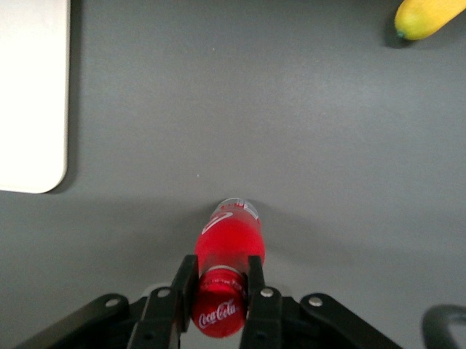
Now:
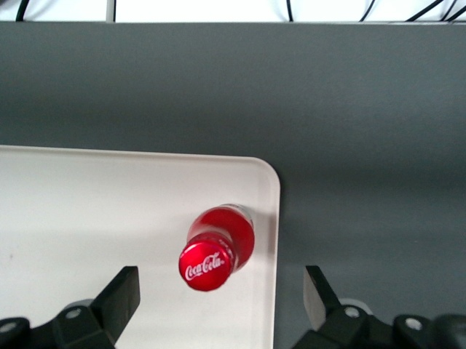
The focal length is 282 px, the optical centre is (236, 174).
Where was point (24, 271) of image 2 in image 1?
out of view
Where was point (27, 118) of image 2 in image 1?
out of view
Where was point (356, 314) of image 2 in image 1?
on the gripper
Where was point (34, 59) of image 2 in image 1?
out of view
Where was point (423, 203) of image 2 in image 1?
[229, 12]
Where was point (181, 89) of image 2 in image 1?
out of view
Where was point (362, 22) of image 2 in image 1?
out of view
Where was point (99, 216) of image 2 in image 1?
out of view
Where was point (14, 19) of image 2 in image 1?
out of view
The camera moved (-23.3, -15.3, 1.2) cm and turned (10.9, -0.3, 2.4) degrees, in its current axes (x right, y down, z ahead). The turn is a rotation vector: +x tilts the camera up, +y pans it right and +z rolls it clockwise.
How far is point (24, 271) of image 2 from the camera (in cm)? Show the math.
In image 1: out of view, so can't triangulate
Depth ≈ 32.4 cm
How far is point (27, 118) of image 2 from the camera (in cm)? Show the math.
In image 1: out of view, so can't triangulate
Depth ≈ 33.6 cm
